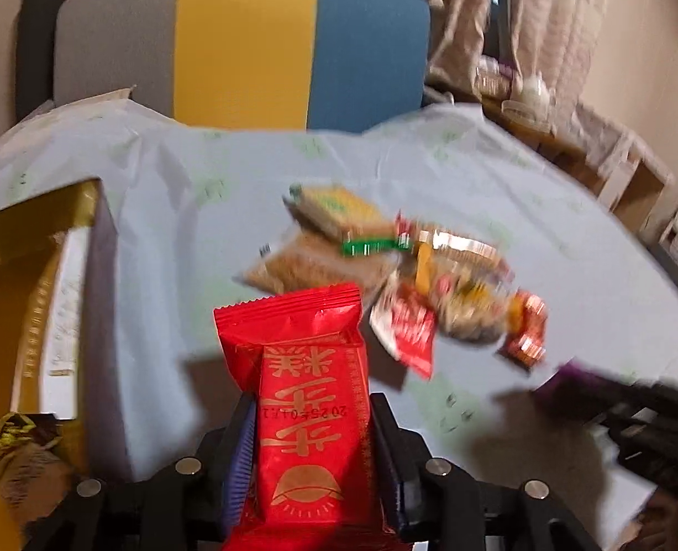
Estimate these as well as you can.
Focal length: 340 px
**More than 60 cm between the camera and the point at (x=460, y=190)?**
Nope

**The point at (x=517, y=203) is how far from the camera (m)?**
The camera is 0.449 m from the point at (x=517, y=203).

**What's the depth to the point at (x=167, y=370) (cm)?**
The camera is 16.8 cm from the point at (x=167, y=370).

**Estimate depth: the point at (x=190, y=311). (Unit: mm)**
Close to 200 mm.

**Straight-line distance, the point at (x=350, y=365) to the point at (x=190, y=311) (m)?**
Estimated: 0.131 m.

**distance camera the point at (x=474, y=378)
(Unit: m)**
0.209 m or so.

